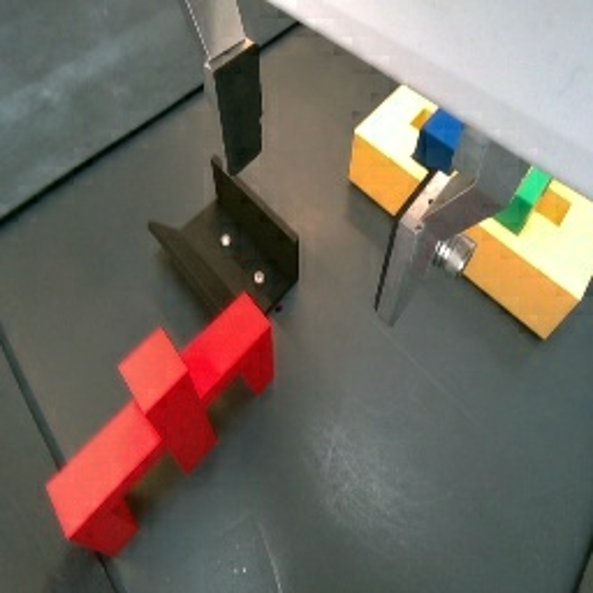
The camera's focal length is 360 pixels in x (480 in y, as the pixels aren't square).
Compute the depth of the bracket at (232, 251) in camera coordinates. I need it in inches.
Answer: That's 14.5 inches.
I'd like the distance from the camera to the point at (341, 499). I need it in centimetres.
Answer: The point at (341, 499) sits about 27.5 centimetres away.
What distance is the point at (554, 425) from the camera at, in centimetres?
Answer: About 29.9 centimetres from the camera.
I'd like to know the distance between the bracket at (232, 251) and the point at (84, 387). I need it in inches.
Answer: Looks like 6.4 inches.
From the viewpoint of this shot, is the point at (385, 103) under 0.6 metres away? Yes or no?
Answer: Yes.
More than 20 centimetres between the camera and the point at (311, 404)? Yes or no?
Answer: Yes.
